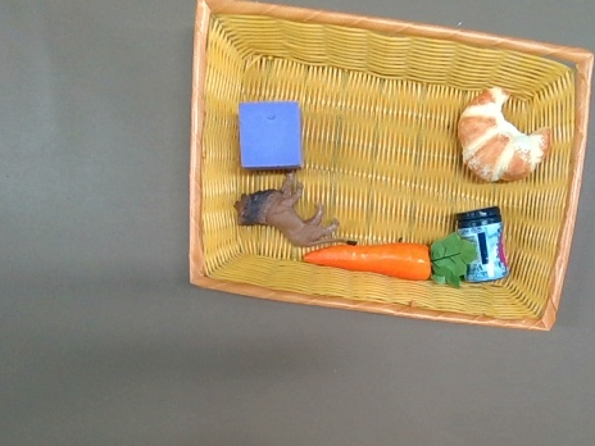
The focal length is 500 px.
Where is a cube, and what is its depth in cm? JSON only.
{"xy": [269, 124], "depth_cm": 49.3}
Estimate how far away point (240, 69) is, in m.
0.531
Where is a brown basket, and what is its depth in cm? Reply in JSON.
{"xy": [381, 89], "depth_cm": 54.8}
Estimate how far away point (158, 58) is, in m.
0.542
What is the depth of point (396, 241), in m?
0.577
